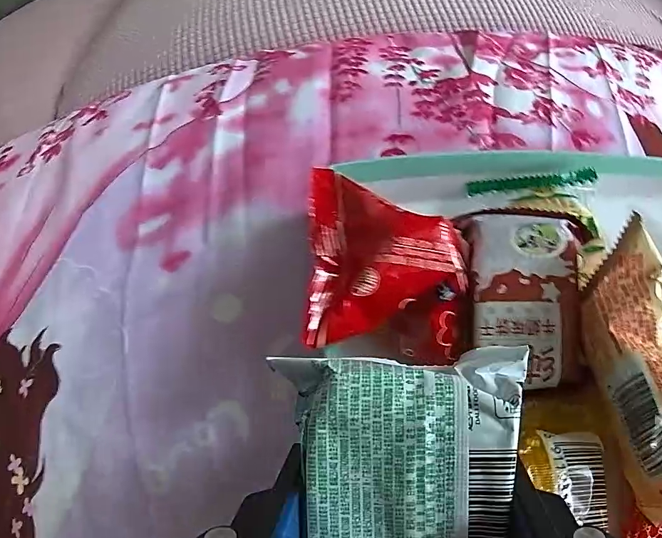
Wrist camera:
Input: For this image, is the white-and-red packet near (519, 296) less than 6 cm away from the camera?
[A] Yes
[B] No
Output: B
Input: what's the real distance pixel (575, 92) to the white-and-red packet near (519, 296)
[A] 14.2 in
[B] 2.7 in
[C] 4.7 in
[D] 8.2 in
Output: D
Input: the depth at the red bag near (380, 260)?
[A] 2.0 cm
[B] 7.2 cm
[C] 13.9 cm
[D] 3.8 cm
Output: C
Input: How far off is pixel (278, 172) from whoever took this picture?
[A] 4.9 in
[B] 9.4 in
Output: B
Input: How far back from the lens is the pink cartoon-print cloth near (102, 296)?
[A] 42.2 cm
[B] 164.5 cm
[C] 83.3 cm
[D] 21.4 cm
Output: D
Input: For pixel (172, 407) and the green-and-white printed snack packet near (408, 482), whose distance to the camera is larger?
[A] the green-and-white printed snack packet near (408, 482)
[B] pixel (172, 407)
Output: B
